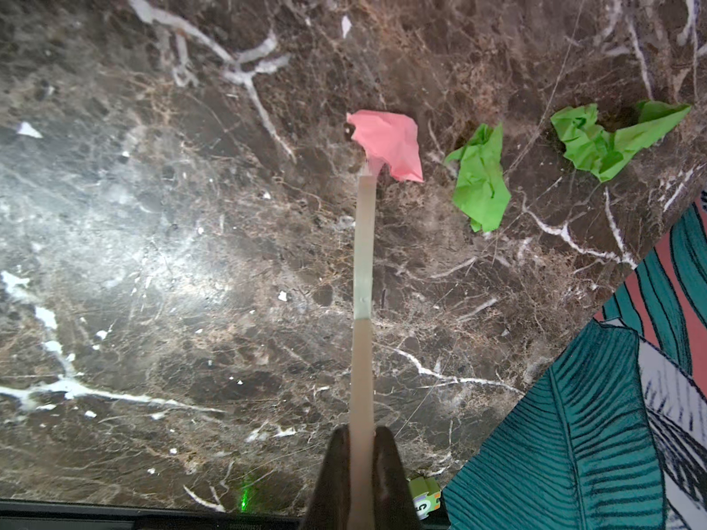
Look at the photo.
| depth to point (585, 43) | 8 in. |
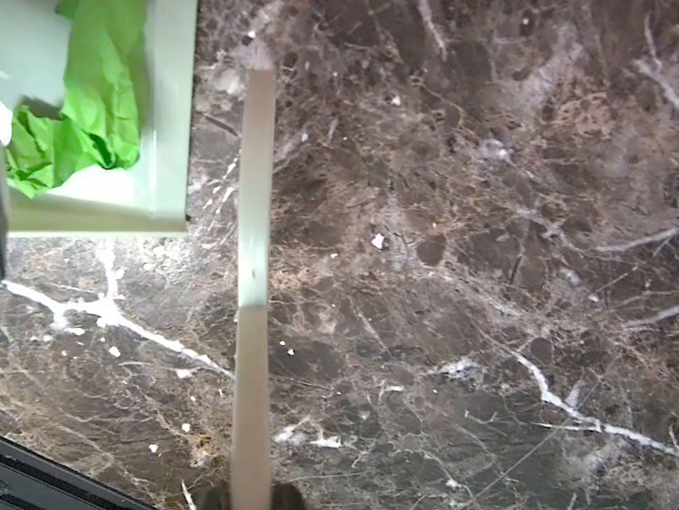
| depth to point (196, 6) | 8 in. |
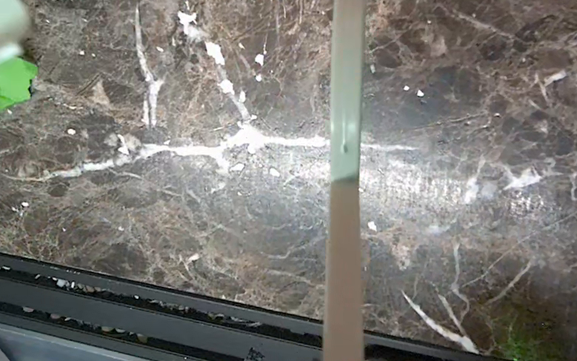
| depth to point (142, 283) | 15 in. |
